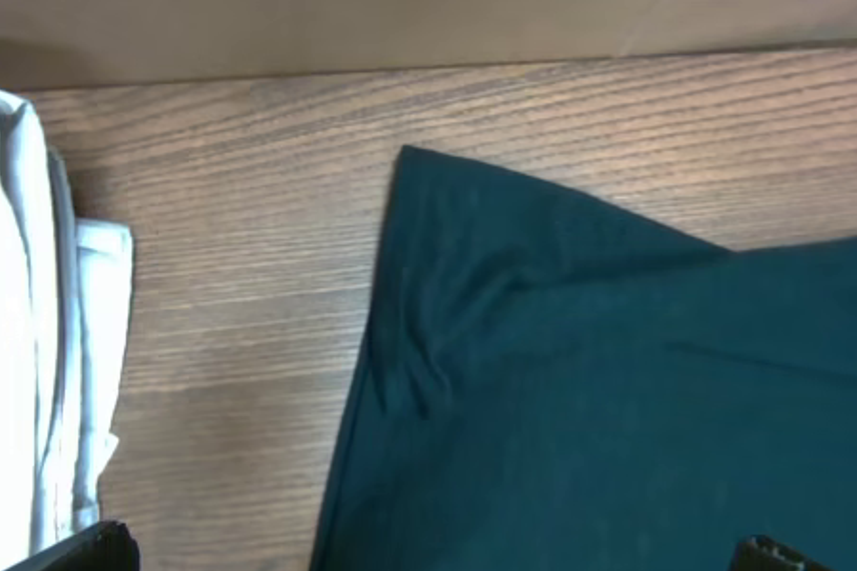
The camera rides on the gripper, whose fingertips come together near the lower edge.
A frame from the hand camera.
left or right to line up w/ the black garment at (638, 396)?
Easy: right.

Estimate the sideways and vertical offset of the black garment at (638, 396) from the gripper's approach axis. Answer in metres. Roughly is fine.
Move 0.11 m to the right and 0.10 m down.

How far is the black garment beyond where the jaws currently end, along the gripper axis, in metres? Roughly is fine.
Around 0.22 m to go.

